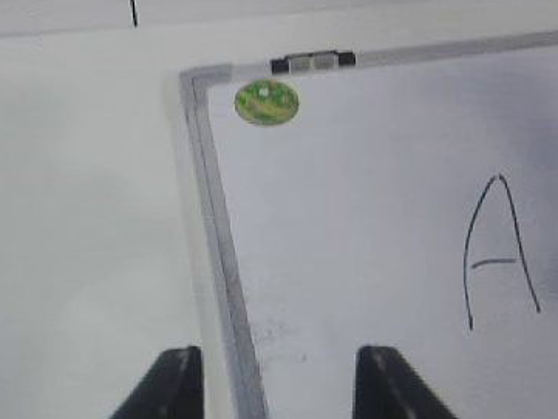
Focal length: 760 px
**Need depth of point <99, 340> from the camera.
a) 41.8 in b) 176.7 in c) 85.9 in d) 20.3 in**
d

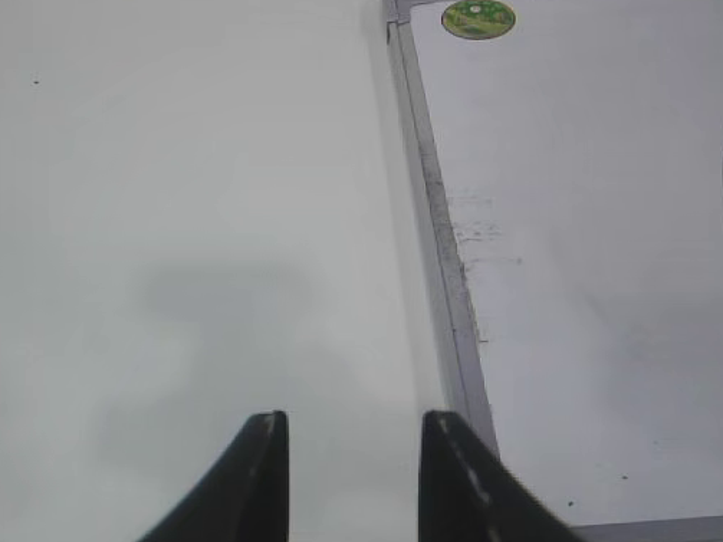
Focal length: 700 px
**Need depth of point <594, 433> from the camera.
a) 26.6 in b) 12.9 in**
b

